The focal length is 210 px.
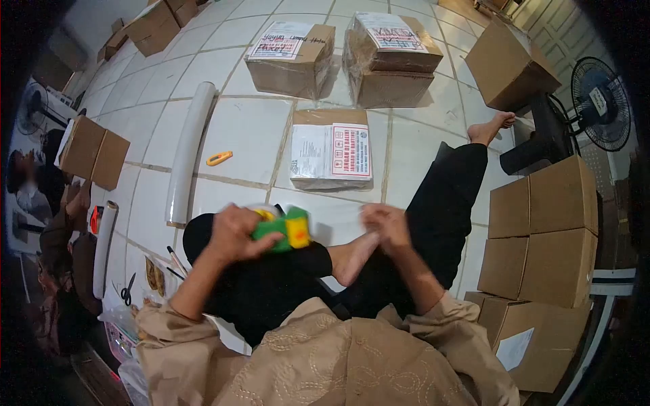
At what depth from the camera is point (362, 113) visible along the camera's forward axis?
53.2cm

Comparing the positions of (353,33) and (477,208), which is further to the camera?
(477,208)

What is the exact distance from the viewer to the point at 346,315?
340mm

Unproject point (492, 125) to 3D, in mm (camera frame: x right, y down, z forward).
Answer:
(586, -269, 526)

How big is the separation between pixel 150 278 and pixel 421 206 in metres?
0.897

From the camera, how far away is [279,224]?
0.336 m

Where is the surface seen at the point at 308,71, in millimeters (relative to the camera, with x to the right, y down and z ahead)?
(-48, -360, 496)

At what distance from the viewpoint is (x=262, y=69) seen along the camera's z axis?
51.5 cm

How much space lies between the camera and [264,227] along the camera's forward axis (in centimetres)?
32.5

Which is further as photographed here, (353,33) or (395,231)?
(353,33)

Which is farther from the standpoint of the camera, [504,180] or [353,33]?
[504,180]

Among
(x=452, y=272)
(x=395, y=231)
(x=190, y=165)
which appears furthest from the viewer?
(x=190, y=165)

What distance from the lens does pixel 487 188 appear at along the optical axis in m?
0.581

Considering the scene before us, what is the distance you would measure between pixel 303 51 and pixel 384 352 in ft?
2.275

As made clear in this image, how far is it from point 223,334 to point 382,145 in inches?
30.50

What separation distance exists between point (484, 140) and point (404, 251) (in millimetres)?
552

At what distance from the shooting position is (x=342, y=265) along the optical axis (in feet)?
1.575

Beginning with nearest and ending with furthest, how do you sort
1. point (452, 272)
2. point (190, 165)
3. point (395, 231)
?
1. point (395, 231)
2. point (452, 272)
3. point (190, 165)

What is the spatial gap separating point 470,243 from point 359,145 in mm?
478

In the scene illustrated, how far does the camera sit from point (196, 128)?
1.878 feet

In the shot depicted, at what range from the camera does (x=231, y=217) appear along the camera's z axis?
29.3cm

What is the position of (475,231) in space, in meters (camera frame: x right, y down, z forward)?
(0.496, 0.097, 0.557)

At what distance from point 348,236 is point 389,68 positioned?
47.0 centimetres
